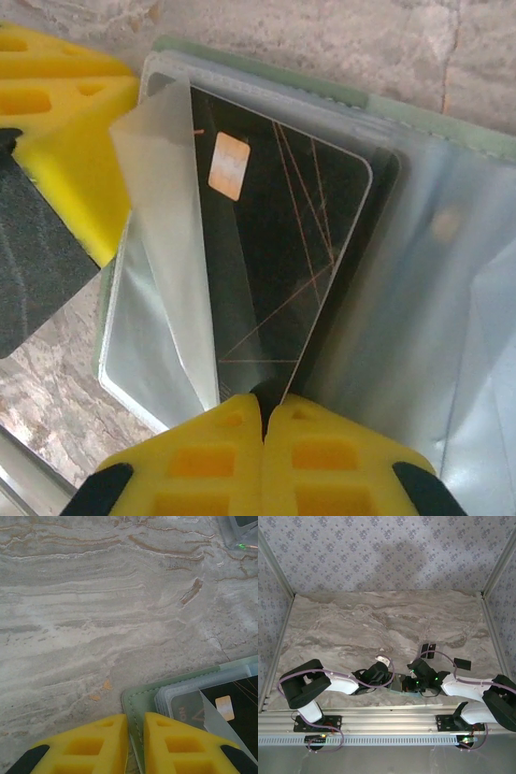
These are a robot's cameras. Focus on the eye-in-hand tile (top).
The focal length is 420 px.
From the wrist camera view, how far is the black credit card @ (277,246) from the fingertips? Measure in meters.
0.041m

